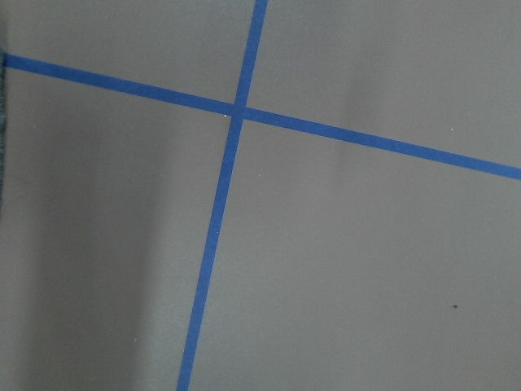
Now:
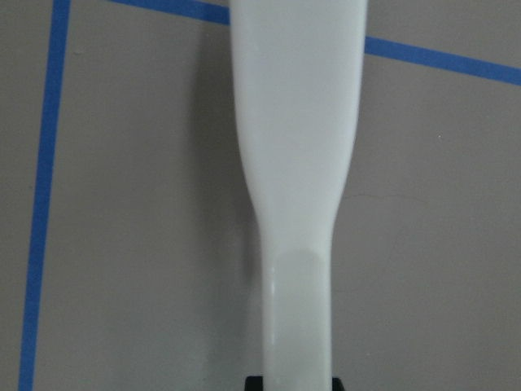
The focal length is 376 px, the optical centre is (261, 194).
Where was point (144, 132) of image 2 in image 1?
out of view
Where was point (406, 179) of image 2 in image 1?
[8, 163]
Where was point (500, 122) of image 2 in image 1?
[87, 117]
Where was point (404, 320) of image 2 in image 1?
[19, 287]
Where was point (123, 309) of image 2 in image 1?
out of view
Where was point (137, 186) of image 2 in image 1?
out of view
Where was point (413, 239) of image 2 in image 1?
[19, 215]
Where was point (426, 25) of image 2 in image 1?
[14, 38]
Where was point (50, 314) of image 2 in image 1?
out of view
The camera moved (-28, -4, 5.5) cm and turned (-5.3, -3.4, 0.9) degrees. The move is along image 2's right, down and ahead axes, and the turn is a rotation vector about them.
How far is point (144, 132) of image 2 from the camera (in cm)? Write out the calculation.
In image 1: out of view, so can't triangulate
Depth ≈ 23.8 cm
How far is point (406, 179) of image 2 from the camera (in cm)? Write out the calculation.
In image 1: (8, 163)
Lens distortion: small
Without the rotation = (8, 163) rotated by (5.3, 3.4, -0.9) degrees = (36, 133)
Parallax in x = 36 − 406 = -370 px
Pixels from centre = 36 − 261 = -225 px
Depth = (focal length × move right − pixels from centre × move ahead) / parallax = (376 × (-28) − (-225) × 5.5) / (-370) = (-10528 − (-1237.5)) / (-370) = -9290.5 / (-370) = 25.1 cm
